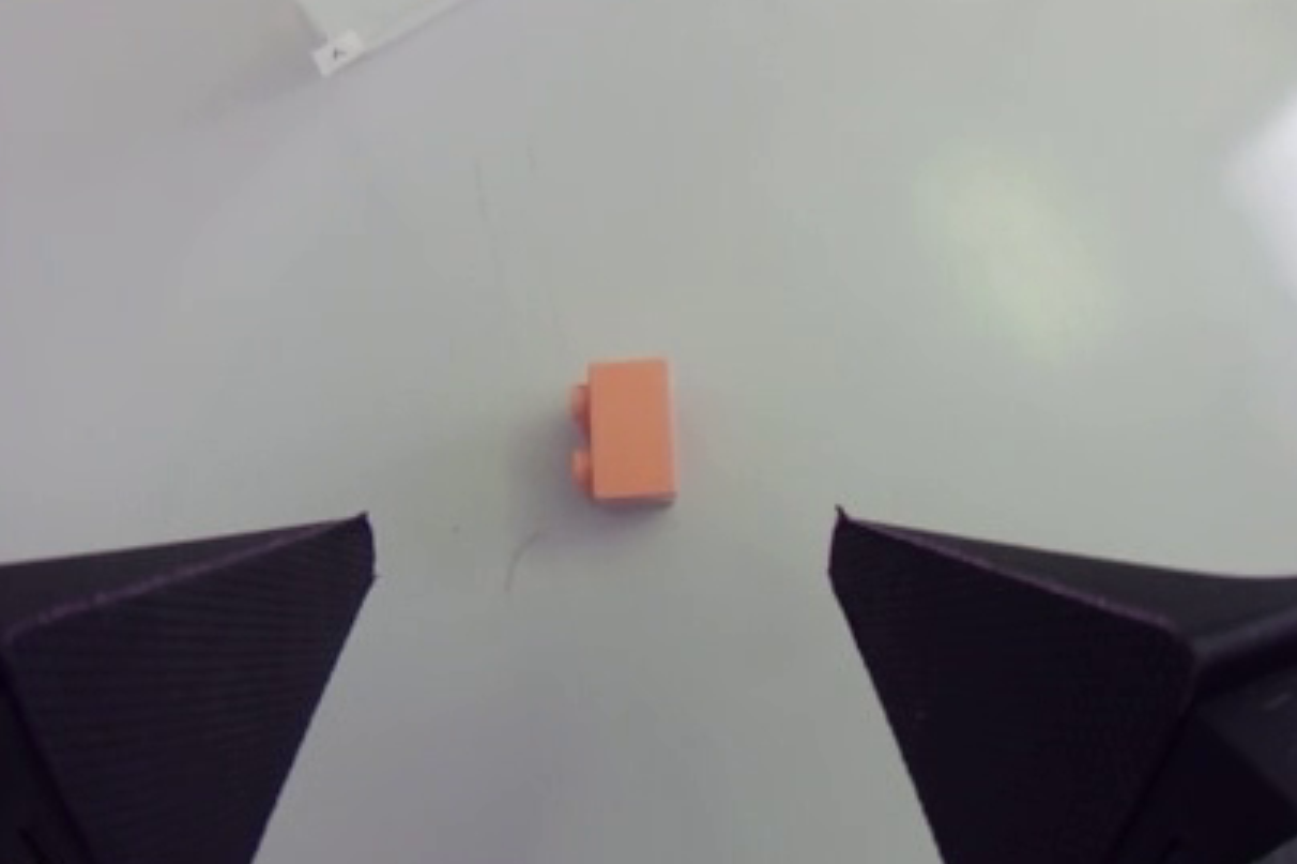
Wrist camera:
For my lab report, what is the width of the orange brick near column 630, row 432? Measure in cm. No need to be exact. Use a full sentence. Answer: A grasp on the orange brick near column 630, row 432 requires a jaw opening of about 2 centimeters.
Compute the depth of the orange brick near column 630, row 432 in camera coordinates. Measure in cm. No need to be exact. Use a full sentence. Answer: Relative to the camera, the orange brick near column 630, row 432 sits at a depth of 16 centimeters.
